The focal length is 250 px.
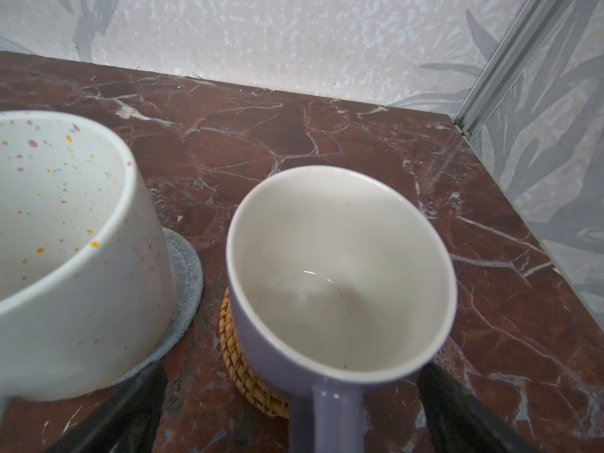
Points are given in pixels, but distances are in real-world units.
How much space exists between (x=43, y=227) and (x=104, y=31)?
358 millimetres

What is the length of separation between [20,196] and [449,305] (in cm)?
18.9

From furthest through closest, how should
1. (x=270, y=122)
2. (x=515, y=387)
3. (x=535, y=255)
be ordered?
(x=270, y=122)
(x=535, y=255)
(x=515, y=387)

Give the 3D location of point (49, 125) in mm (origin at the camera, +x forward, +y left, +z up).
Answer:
(102, 107, 40)

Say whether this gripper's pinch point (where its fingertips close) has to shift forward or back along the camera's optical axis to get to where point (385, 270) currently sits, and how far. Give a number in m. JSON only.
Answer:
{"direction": "forward", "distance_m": 0.044}

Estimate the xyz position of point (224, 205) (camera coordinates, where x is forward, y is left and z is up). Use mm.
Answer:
(222, 69, 17)

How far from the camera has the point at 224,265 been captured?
0.188 metres

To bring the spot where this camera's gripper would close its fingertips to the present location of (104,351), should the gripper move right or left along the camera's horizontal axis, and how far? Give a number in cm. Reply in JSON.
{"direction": "left", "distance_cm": 6.9}

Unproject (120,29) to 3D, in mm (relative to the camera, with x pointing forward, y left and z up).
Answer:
(342, 252, 256)

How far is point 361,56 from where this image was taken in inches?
15.27

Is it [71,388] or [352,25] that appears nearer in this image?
[71,388]

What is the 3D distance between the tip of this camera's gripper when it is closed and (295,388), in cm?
0.8

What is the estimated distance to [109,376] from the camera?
0.364 ft

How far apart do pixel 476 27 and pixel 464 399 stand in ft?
1.546

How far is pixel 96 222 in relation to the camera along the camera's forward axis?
5.69 inches

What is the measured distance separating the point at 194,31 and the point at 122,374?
15.80 inches

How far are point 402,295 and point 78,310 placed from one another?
0.126 m

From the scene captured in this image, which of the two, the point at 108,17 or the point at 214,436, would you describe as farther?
the point at 108,17

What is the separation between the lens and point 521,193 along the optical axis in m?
0.368

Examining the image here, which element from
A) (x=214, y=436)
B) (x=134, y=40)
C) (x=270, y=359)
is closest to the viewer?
(x=270, y=359)

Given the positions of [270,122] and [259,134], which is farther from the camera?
[270,122]

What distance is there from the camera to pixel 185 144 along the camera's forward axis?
0.263 meters

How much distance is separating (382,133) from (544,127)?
0.205 meters

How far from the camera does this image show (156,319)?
0.388ft

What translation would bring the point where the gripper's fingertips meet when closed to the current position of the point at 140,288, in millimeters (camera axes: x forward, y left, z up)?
(3, 57, 28)

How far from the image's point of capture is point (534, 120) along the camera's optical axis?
1.185 feet

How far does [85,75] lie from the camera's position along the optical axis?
311 mm
